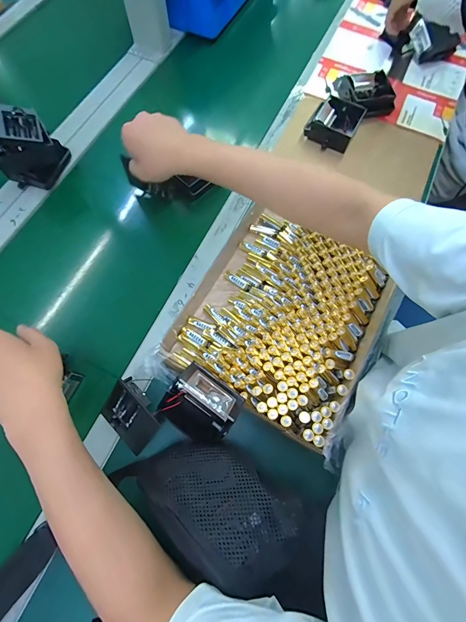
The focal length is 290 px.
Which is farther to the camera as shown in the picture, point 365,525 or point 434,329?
point 434,329

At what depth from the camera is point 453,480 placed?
0.662ft

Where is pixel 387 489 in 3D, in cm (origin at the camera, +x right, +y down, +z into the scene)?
(12.9, 14.9, 24.7)

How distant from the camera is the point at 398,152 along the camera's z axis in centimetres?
60.6

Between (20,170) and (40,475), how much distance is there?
1.635ft

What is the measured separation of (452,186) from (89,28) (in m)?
1.180

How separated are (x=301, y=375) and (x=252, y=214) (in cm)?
28.4

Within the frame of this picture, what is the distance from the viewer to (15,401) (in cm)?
29.1

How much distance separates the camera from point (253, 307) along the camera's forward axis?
0.456 meters

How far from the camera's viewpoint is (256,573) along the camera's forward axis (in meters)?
0.297

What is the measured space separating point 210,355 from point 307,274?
199 millimetres

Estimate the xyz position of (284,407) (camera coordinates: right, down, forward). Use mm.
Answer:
(67, 126, 387)

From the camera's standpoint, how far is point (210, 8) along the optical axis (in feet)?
2.162

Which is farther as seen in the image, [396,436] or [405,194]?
[405,194]

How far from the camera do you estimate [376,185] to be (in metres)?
0.595

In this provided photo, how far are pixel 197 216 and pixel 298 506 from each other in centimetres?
49.3

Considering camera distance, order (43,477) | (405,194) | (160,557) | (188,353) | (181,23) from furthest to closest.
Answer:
(181,23), (405,194), (188,353), (160,557), (43,477)

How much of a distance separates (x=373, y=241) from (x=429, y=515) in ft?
0.863

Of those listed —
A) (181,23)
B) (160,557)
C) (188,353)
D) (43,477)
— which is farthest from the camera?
(181,23)

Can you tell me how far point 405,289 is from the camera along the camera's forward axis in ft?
1.101

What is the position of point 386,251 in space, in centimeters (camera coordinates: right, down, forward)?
(17.3, -6.7, 33.2)

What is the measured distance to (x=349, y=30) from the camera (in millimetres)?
706

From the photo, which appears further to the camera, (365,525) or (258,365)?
(258,365)
